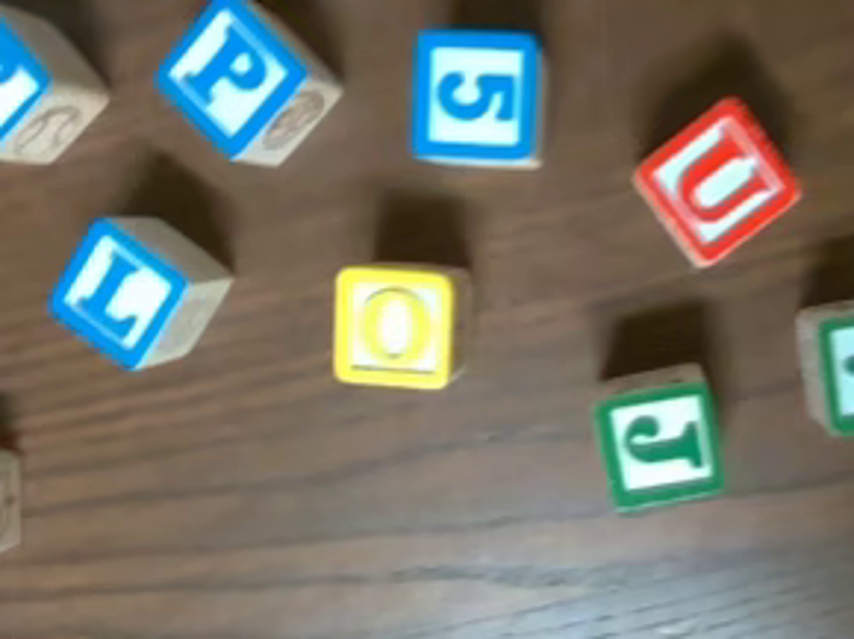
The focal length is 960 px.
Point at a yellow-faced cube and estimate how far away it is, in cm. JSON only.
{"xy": [399, 301], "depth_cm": 24.7}
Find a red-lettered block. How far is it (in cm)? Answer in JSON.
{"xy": [720, 186], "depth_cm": 23.4}
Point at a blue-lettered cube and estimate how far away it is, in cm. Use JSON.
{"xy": [7, 83], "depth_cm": 24.5}
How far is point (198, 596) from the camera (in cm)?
30.3
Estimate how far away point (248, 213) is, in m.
0.28
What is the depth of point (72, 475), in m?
0.30
